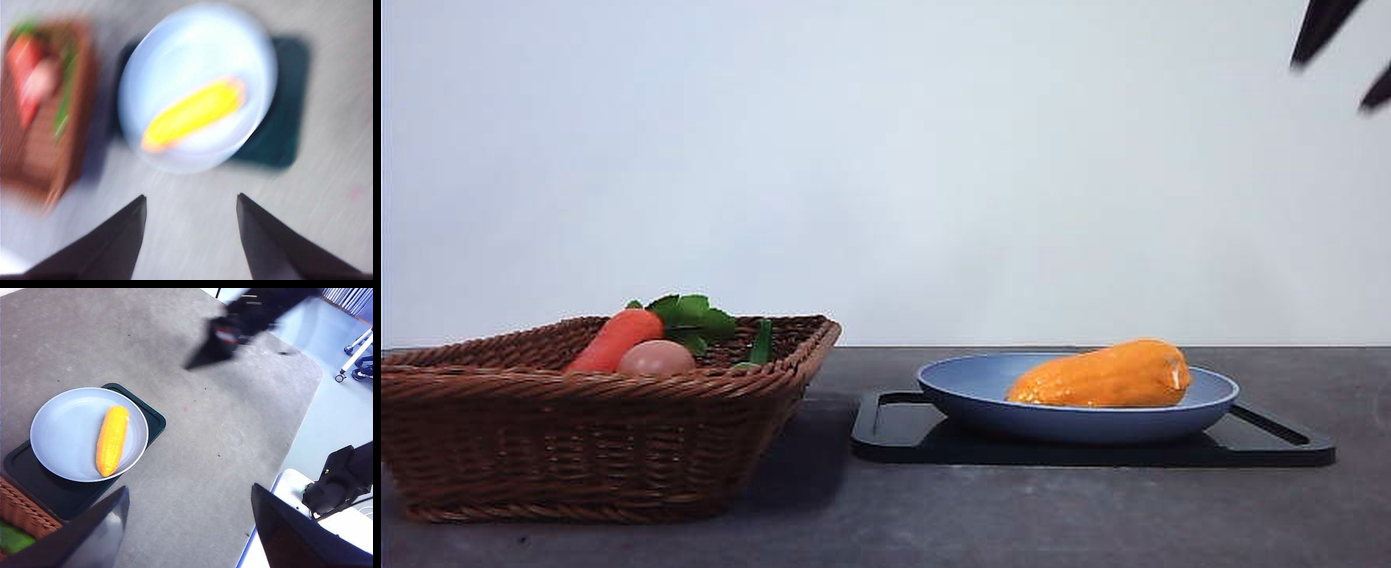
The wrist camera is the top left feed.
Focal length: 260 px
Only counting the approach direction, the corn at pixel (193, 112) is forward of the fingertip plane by 17 centimetres.
